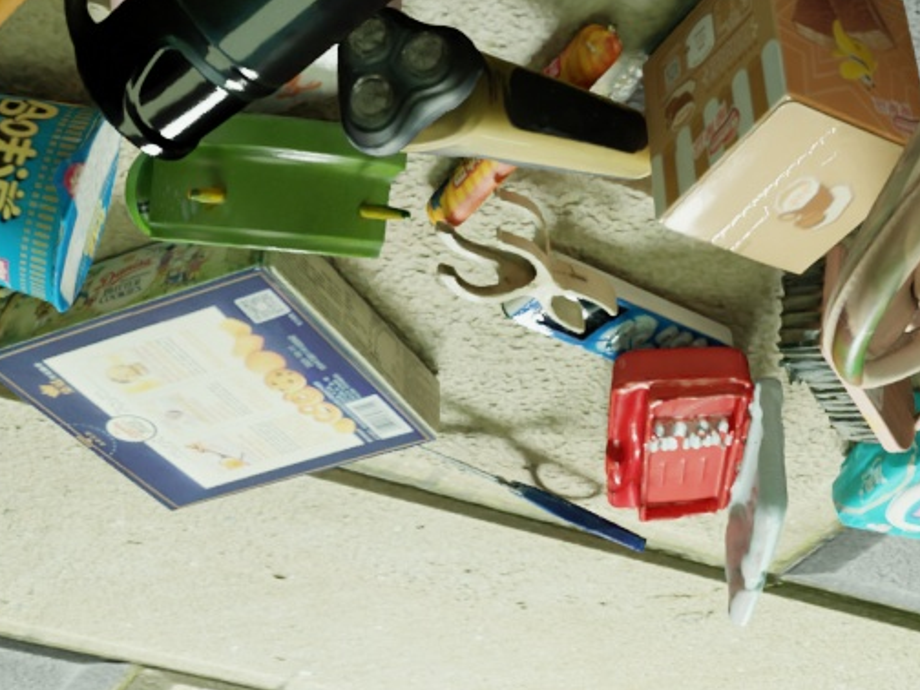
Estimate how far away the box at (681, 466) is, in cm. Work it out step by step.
Edges: (734, 348), (734, 623)
True size across the view ≈ 15.2 cm
Size in pixels = 623 - 348 = 275 px
Focal length ≈ 1670 px
Depth = focal length · true size / size in pixels = 1670 · 15.2 / 275 = 92.3 cm
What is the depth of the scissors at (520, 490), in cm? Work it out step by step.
Edges: (432, 449), (642, 551)
True size across the view ≈ 13.9 cm
Size in pixels = √((642 - 432)² + (551 - 449)²) = 233 px
Depth = focal length · true size / size in pixels = 1670 · 13.9 / 233 = 99.6 cm
